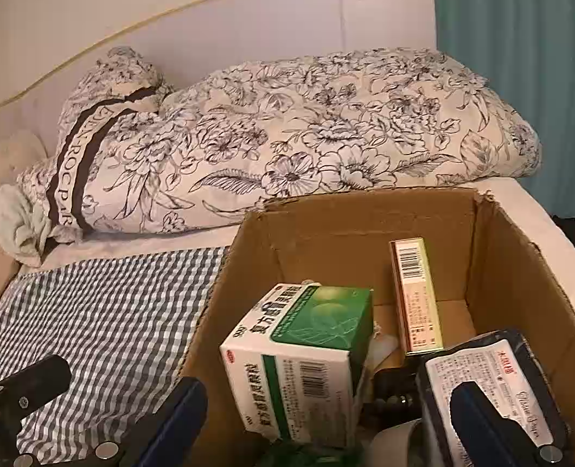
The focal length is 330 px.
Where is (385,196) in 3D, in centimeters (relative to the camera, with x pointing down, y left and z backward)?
(-3.4, -8.4, -28.3)

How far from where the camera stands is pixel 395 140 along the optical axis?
22.56 inches

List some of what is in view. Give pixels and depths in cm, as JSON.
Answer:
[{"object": "open box", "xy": [537, 273], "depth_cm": 18.0}, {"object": "green-and-white medicine carton", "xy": [304, 354], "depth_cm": 17.0}, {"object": "pale roll", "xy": [396, 463], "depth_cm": 14.9}, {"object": "white label", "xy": [499, 387], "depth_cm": 16.9}, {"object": "slim orange box", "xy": [415, 295], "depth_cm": 25.6}]

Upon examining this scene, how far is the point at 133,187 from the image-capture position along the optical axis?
601mm

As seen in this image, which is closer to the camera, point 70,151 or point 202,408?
point 202,408

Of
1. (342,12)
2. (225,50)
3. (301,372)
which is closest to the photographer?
(301,372)

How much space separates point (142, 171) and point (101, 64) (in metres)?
0.68

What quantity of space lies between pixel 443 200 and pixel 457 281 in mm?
103

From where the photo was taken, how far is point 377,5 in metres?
0.97

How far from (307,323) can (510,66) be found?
53.83 inches

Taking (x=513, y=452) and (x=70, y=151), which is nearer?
(x=513, y=452)

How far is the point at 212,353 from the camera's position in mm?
198

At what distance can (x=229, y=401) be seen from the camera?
0.20 metres

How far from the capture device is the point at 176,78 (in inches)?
48.32

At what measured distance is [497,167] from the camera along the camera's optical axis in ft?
1.89

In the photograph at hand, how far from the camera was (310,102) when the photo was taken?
0.72 m

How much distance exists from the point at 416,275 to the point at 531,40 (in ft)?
4.34

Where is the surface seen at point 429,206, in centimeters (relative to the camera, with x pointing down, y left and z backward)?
(-2.7, -12.5, -28.1)
